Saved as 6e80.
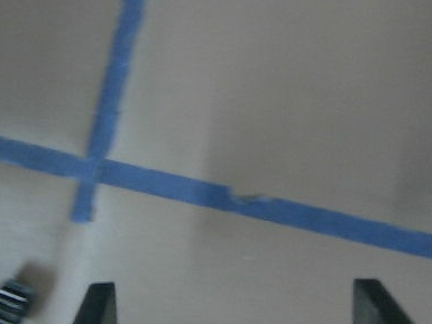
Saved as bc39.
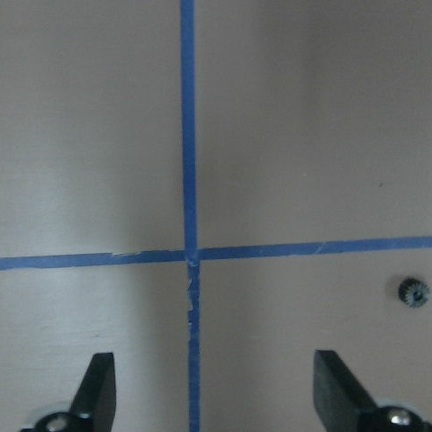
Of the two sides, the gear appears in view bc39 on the right.
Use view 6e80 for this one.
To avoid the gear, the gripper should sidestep right.
